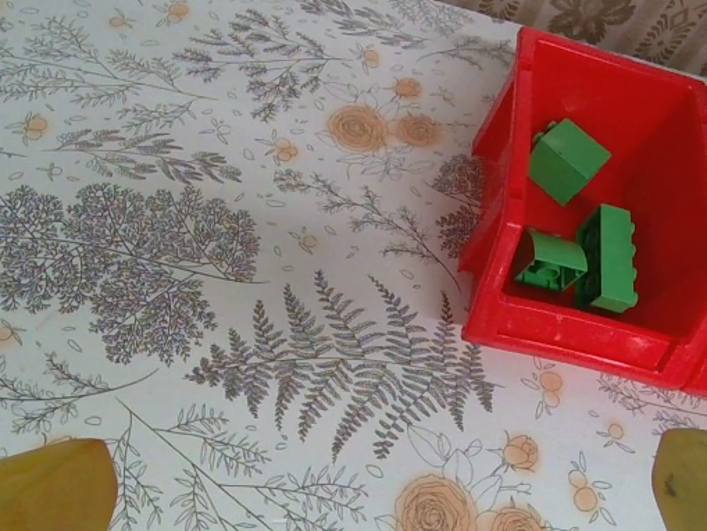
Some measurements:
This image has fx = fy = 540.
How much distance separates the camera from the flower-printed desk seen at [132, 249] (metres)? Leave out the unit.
0.296

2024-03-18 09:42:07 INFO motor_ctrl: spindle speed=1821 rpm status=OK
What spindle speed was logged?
1821 rpm

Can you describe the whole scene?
A red plastic bin holding a few green toy blocks sits on a pale surface printed with ferns, leafy sprigs and orange flowers. Two yellowish gripper fingers show at the lower left and lower right edges, and a brownish patterned material is visible at the top right.

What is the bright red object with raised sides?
A plastic bin

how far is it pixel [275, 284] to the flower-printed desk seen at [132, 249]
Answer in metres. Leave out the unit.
0.079

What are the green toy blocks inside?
The red bin

